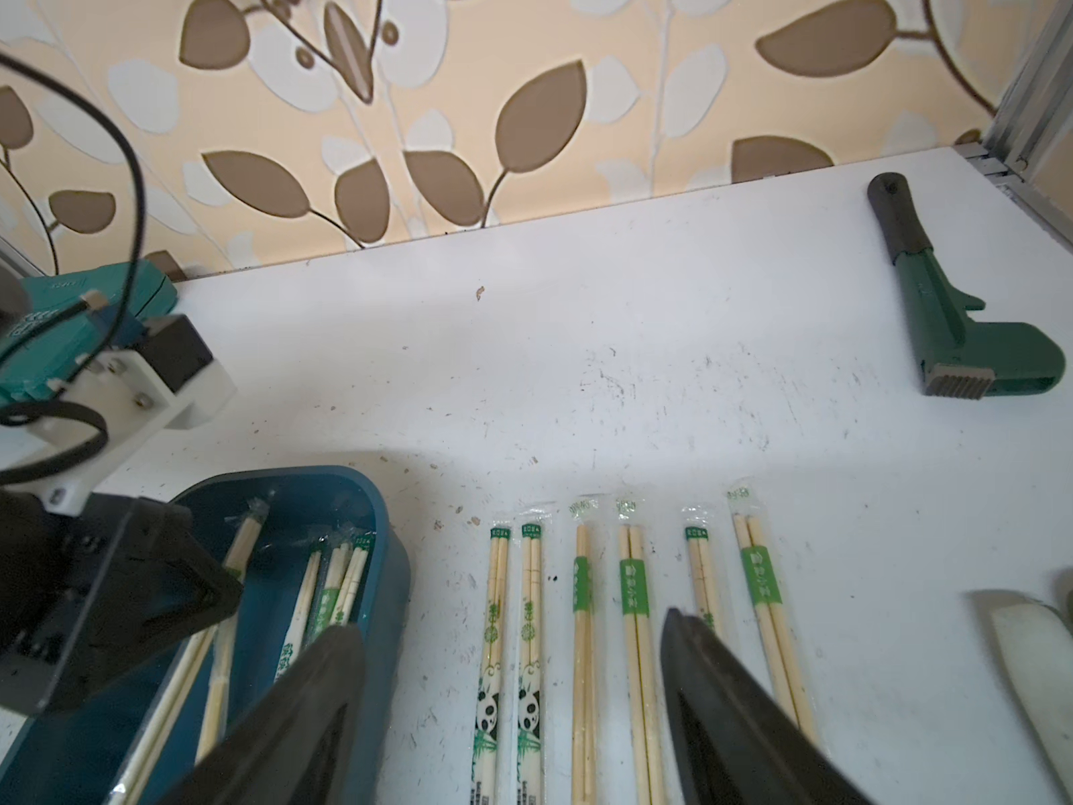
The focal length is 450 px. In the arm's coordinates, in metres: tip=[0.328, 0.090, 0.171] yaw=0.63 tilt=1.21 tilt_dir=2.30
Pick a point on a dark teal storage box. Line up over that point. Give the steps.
Dark teal storage box: pixel (66, 753)
Spot straight below the gripper: (585, 749)
Offset right in the picture: about -0.252 m
Offset up in the picture: about -0.003 m
Picture right, in the arm's axes = (cos(yaw), sin(yaw)) = (cos(0.63), sin(0.63)) = (0.808, 0.589)
Picture up, in the arm's axes = (-sin(yaw), cos(yaw)) = (-0.589, 0.808)
Move = offset right * picture right + offset up * picture up = -0.252 * (0.808, 0.589) + (-0.003) * (-0.589, 0.808) = (-0.202, -0.151) m
Target = tip + move = (0.328, 0.090) + (-0.202, -0.151) = (0.126, -0.061) m
Length of the move = sqrt((-0.202)^2 + (-0.151)^2) = 0.252 m
Lined up already (within 0.02 m)? 0.252 >= 0.02, so no
